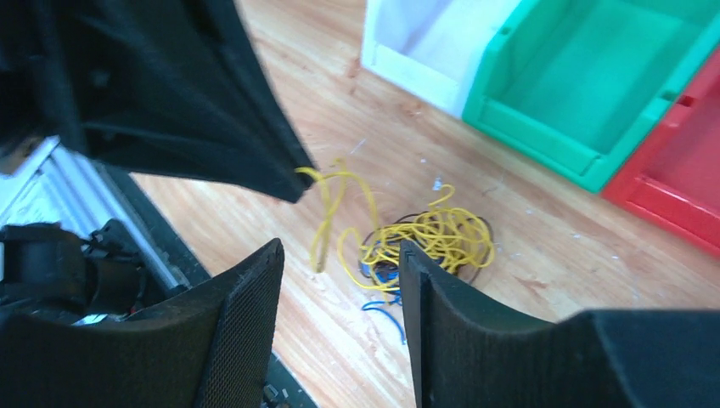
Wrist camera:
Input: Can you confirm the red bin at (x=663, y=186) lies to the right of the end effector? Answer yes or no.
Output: yes
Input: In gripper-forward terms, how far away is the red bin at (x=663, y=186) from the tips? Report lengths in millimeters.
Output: 81 mm.
